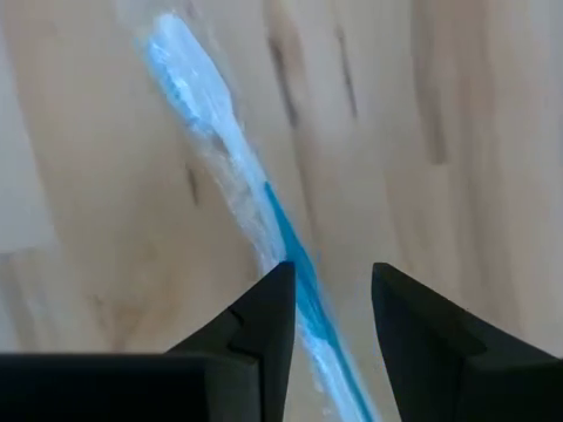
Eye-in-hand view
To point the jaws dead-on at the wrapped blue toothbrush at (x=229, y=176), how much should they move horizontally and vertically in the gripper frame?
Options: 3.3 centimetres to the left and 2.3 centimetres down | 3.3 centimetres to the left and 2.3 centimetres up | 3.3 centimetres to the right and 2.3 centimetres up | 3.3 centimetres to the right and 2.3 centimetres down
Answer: 3.3 centimetres to the left and 2.3 centimetres up
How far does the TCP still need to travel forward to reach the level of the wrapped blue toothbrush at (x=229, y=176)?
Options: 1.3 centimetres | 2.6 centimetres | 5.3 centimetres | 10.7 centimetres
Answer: 2.6 centimetres
